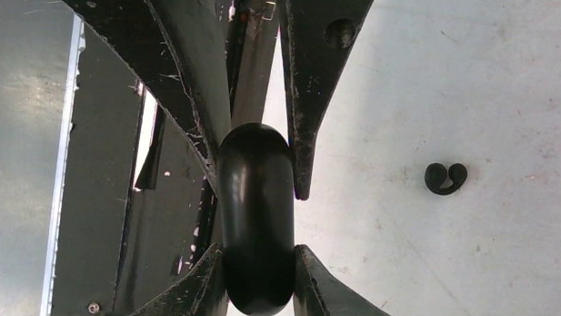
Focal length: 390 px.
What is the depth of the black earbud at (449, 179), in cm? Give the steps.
Real size ≈ 2.7 cm
Endpoints: (425, 179), (465, 179)
Apparent size = 465 - 425 = 40 px
Depth = focal length × real size / apparent size = 390 × 2.7 / 40 = 26.3 cm
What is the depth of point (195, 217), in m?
0.304
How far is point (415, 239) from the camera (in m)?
0.277
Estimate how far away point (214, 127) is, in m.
0.127
